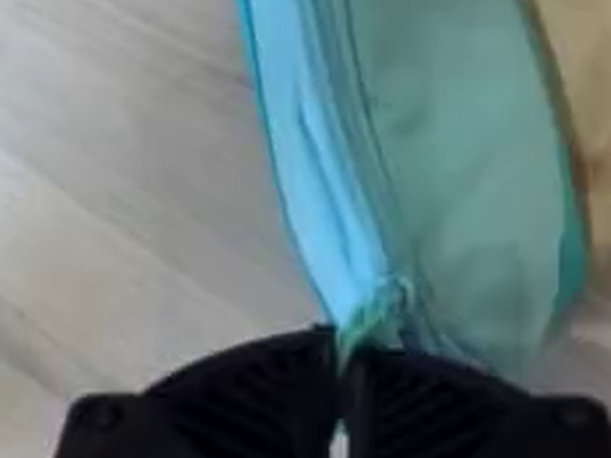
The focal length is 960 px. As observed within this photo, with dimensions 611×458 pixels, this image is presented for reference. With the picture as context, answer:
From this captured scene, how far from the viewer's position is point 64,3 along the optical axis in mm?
354

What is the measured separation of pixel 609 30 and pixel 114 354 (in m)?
0.197

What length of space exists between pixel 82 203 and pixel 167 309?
0.050 meters

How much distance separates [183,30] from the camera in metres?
0.339

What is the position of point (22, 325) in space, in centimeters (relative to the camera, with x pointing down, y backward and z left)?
(3.5, -35.3, 10.3)

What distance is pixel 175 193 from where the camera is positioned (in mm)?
337

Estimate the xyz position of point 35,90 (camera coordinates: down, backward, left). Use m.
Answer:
(-0.050, -0.356, 0.098)

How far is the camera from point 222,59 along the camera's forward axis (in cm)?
33.4

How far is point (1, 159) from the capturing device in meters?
0.360

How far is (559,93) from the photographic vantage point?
297 millimetres

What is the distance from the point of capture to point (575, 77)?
11.67 inches

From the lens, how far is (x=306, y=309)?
0.320 m

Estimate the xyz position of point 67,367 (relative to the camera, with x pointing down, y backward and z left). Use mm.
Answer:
(50, -347, 85)

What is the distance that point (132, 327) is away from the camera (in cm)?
33.9

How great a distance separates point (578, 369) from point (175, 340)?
0.445 feet
